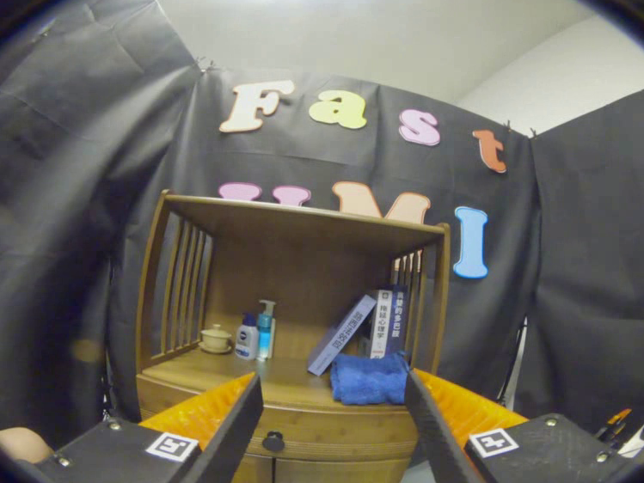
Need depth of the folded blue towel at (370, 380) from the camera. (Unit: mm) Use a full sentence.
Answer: In this image, the depth of the folded blue towel at (370, 380) is roughly 440 millimeters.
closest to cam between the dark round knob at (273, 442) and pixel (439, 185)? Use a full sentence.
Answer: Of the dark round knob at (273, 442) and pixel (439, 185), the camera is closer to the dark round knob at (273, 442).
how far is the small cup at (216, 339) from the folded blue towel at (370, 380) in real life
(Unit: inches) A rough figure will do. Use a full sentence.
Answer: The small cup at (216, 339) lies at a distance from the folded blue towel at (370, 380) of about 17 inches.
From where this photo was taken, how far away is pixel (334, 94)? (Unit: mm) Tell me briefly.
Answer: Pixel (334, 94) appears at a camera distance of 1164 millimeters.
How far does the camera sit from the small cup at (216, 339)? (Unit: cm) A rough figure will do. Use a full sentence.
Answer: The small cup at (216, 339) lies at roughly 67 centimeters from the camera.
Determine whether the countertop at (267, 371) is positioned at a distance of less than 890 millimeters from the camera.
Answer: yes
